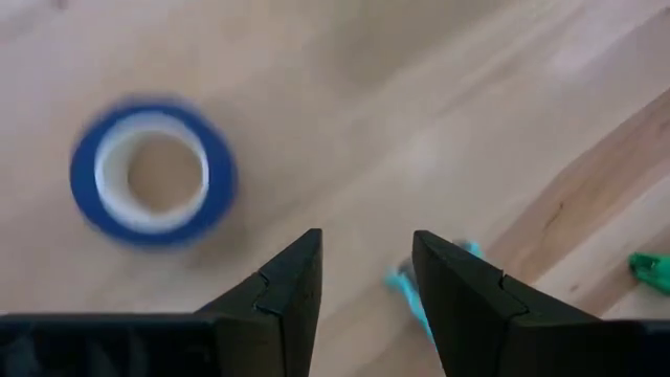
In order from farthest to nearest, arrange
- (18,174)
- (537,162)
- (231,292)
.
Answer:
(537,162), (18,174), (231,292)

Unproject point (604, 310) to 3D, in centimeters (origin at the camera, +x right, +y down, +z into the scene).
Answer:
(16.4, 7.3, 20.6)

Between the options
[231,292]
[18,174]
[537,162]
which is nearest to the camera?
[231,292]

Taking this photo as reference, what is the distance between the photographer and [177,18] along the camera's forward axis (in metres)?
0.16

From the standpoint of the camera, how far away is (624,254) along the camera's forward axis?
210 millimetres

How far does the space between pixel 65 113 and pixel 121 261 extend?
0.234ft

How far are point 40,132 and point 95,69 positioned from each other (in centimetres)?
3.7

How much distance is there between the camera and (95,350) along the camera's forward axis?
35 mm

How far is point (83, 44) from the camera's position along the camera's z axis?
0.15 metres

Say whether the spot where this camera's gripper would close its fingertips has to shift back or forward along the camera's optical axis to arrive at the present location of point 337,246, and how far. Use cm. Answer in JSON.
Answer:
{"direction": "forward", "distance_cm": 6.5}

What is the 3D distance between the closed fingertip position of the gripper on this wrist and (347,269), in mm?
69

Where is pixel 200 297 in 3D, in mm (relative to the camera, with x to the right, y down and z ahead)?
(-65, 50, 160)

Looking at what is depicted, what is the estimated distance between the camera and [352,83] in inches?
7.03

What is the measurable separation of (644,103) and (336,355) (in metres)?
0.25

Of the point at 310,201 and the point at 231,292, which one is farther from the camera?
the point at 310,201

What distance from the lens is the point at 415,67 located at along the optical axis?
7.32 inches

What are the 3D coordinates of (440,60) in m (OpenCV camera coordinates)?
(0.057, -0.074, 0.189)

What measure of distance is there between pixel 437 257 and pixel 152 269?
0.439ft

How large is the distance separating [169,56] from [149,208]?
73 mm

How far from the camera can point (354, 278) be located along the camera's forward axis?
17.5cm

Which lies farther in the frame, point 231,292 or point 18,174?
point 18,174

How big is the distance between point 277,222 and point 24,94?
125 mm

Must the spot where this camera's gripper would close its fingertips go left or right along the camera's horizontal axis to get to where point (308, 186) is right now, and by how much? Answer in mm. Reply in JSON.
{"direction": "left", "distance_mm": 25}

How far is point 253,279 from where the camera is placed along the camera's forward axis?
0.236ft

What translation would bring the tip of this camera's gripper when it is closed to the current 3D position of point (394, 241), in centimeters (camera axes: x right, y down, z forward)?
(2.0, 0.7, 7.1)

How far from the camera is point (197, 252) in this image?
16.1cm

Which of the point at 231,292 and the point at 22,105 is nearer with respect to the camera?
the point at 231,292
